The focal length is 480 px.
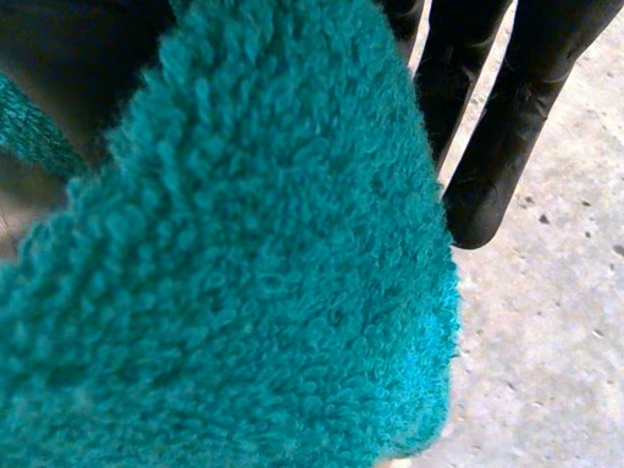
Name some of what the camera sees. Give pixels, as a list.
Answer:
- fleecy towel (241, 263)

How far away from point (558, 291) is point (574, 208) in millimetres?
81

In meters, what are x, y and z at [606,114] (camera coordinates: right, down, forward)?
(0.273, -0.111, 0.437)

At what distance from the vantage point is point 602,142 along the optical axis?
1.443ft

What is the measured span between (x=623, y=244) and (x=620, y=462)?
212 millimetres

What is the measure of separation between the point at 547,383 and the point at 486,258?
5.40 inches

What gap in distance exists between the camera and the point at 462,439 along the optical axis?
0.496m

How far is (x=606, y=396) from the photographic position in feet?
1.496

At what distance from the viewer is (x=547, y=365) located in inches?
18.44

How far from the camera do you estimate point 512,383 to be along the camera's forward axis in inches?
18.85

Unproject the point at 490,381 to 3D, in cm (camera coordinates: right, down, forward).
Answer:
(18.2, 15.0, 48.5)

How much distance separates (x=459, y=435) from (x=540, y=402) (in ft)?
0.289

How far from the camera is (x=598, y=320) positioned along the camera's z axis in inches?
17.82

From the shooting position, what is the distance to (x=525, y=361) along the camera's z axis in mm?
474

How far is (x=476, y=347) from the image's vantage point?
485mm
